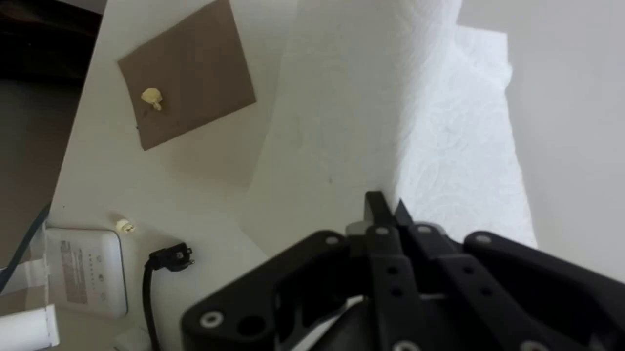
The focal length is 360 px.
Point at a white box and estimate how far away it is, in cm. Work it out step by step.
Pixel: (90, 273)
Edge pixels: (81, 229), (89, 312)
Apparent size = √((89 − 81)² + (312 − 229)²) = 83 px
Physical size ≈ 11.3 cm
Depth = focal length × physical size / apparent size = 360 × 11.3 / 83 = 49.0 cm
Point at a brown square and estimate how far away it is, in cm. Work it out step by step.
Pixel: (195, 73)
Edge pixels: (166, 30), (207, 123)
Apparent size = √((207 − 166)² + (123 − 30)²) = 102 px
Physical size ≈ 11.0 cm
Depth = focal length × physical size / apparent size = 360 × 11.0 / 102 = 38.8 cm
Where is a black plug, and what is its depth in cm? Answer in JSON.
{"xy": [172, 257], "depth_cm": 38.0}
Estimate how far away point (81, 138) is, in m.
0.467
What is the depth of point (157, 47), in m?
0.383
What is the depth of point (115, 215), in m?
0.447
